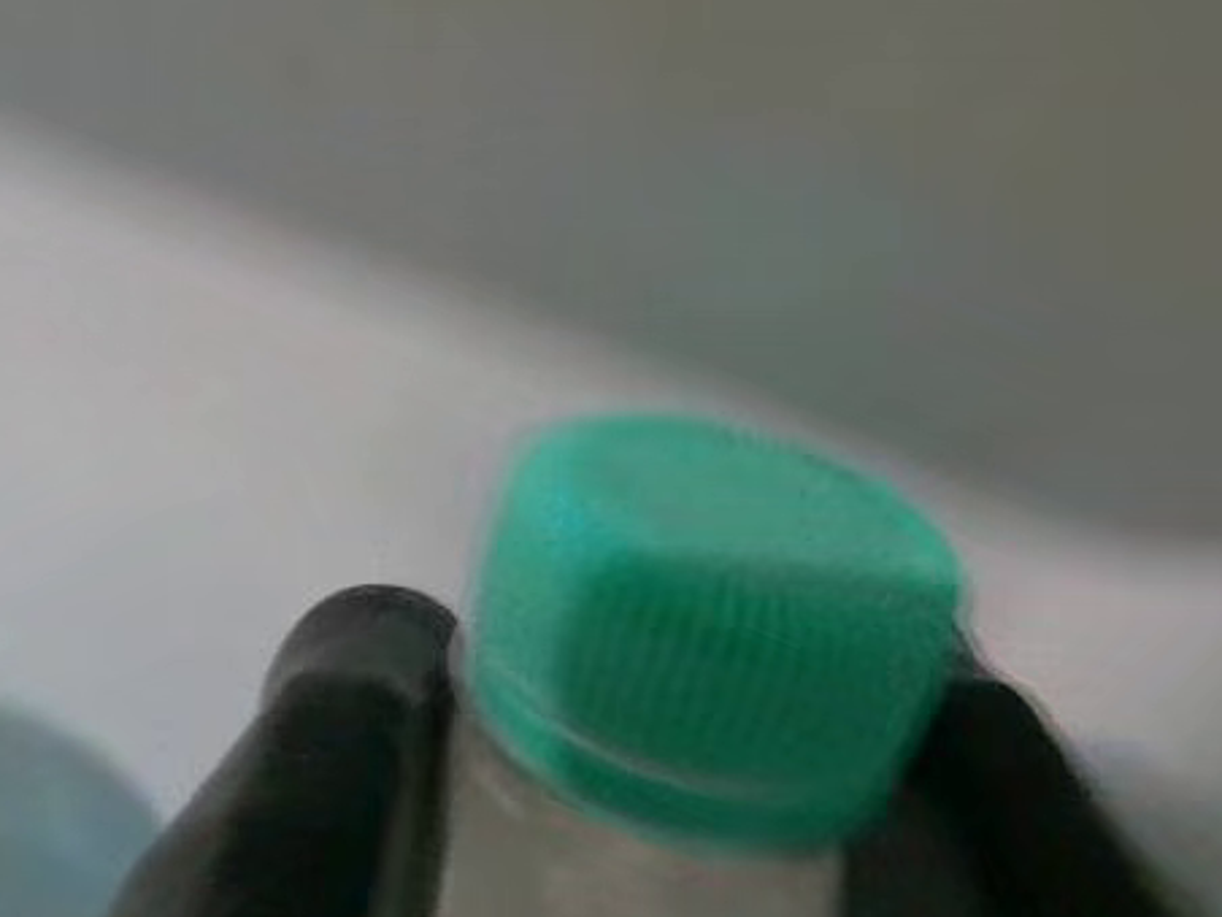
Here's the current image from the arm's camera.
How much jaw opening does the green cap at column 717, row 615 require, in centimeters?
3 centimeters

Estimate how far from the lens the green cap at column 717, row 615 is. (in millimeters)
64 millimeters

